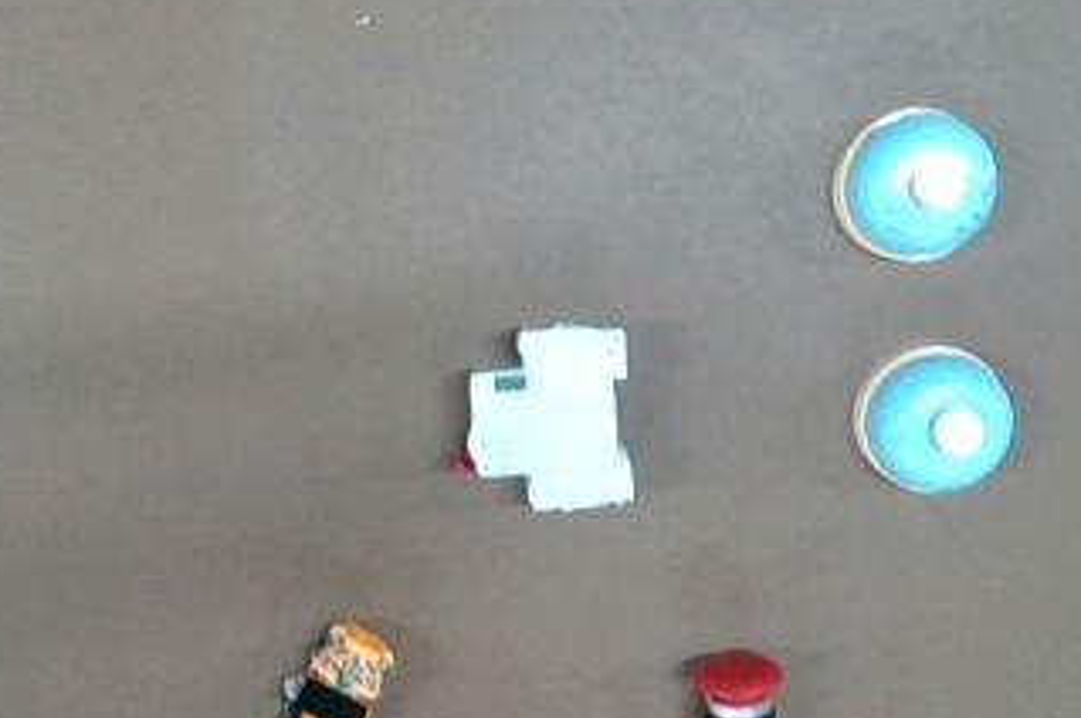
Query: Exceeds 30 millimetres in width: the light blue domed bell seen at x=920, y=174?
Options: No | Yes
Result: Yes
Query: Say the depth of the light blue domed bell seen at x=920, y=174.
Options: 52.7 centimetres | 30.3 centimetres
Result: 52.7 centimetres
